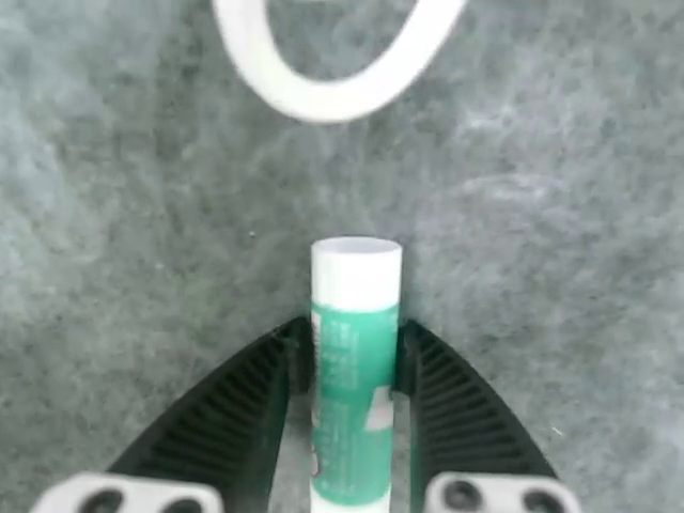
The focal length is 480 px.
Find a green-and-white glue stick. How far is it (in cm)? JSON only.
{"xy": [355, 305], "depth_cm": 11.3}
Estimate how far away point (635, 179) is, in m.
0.11
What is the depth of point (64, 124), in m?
0.11
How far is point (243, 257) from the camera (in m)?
0.11
